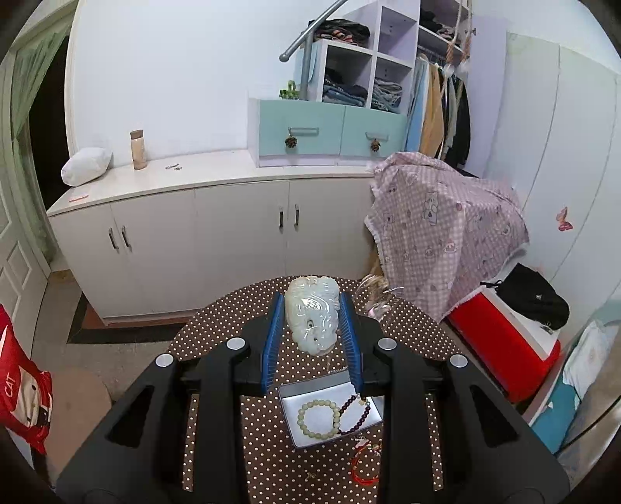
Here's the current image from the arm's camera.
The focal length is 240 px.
Input: nearer the camera? the metal tray @ (289, 403) or the dotted table @ (248, 434)
Output: the dotted table
Input: Let me check the distance from the dotted table @ (248, 434) to the metal tray @ (289, 403). Report lengths in cm.
Output: 8.1 cm
Input: depth of the pale carved jade pendant @ (311, 318)
Report lengths in cm.
Output: 11.6 cm
Input: quick q: the spot at (360, 302) farther from cam than the spot at (276, 214)? (Y/N)
Output: N
